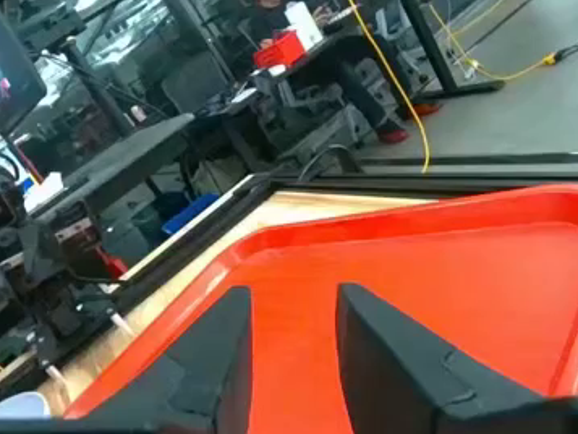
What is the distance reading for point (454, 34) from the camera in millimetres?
4312

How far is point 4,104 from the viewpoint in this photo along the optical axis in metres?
1.178

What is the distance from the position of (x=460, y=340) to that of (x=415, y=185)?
0.245m

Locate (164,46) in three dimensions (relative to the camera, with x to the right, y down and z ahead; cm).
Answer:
(-91.0, -124.3, 374.9)

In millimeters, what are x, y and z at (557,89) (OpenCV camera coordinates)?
(1389, -661, 2844)

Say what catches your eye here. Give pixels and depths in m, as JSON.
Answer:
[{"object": "tray", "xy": [426, 269], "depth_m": 0.444}]

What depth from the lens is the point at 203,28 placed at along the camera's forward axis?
3.670m

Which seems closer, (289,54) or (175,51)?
(289,54)

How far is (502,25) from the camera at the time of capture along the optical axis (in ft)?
13.698

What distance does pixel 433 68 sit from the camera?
11.996 ft

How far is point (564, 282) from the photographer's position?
0.353 m

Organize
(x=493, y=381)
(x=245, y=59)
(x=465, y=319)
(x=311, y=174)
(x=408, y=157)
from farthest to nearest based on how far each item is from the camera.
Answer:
(x=245, y=59) > (x=408, y=157) > (x=311, y=174) > (x=465, y=319) > (x=493, y=381)

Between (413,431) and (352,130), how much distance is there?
3.642 m

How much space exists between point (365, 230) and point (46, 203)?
0.844 m

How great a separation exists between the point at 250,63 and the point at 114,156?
94.16 inches

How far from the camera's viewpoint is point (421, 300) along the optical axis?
413mm

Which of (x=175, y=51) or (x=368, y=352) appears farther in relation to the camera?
(x=175, y=51)

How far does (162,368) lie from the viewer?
6.8cm
